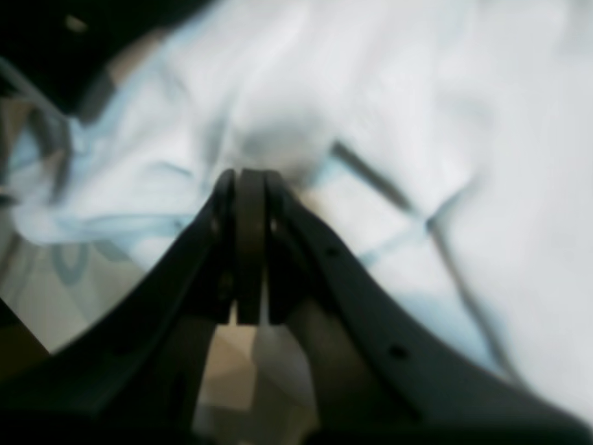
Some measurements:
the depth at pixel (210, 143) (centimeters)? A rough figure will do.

approx. 16 centimeters

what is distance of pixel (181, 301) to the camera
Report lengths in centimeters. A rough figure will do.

approx. 7 centimeters

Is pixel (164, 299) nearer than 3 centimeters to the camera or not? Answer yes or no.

no

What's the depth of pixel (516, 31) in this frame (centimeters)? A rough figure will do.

approx. 13 centimeters

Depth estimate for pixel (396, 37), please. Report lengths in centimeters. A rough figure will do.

approx. 14 centimeters

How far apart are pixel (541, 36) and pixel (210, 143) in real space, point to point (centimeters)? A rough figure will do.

approx. 13 centimeters

